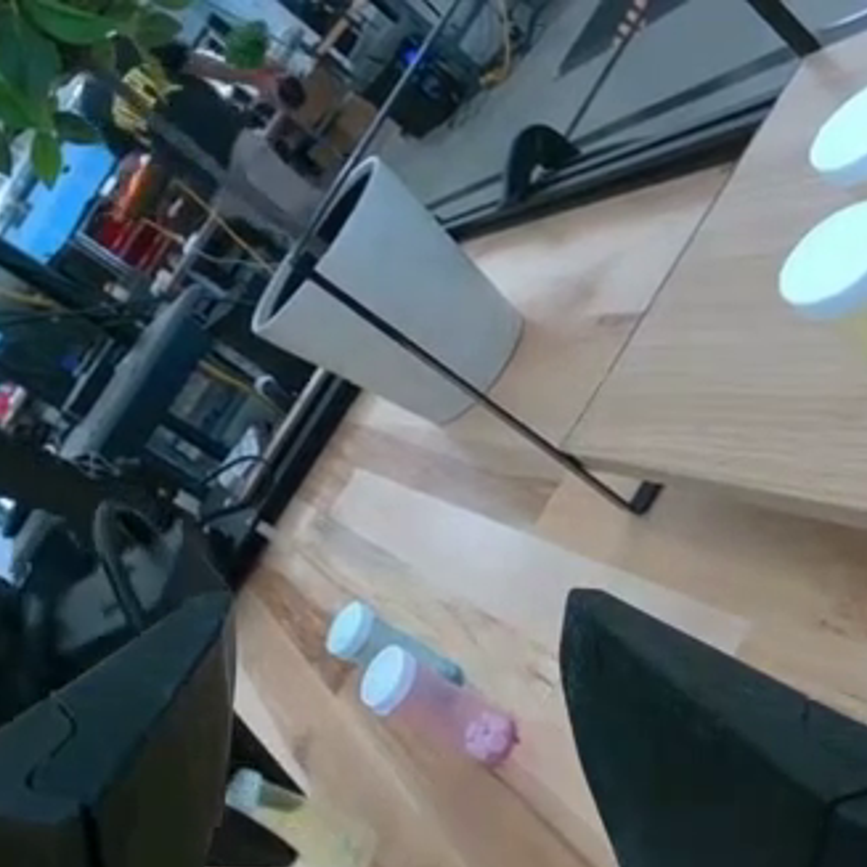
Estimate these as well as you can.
**Question:** Trading the positions of the pink bottle at pixel [406, 690] and the round white cap at pixel [855, 255], which of them, the pink bottle at pixel [406, 690] or the round white cap at pixel [855, 255], moves to the right?
**Answer:** the pink bottle

**Question:** If the round white cap at pixel [855, 255] were exchanged with the pink bottle at pixel [406, 690], would the round white cap at pixel [855, 255] have to travel leftward in the camera's view?
**Answer:** yes

**Question:** If they were matching objects, which would take up more pixels in this wrist-camera shot, the pink bottle at pixel [406, 690] or the round white cap at pixel [855, 255]?
**Answer:** the round white cap

**Question:** If the round white cap at pixel [855, 255] and the pink bottle at pixel [406, 690] were lined up directly in front of the lens without changing how far each is from it, which would stay fully visible, the round white cap at pixel [855, 255] or the pink bottle at pixel [406, 690]?
**Answer:** the round white cap

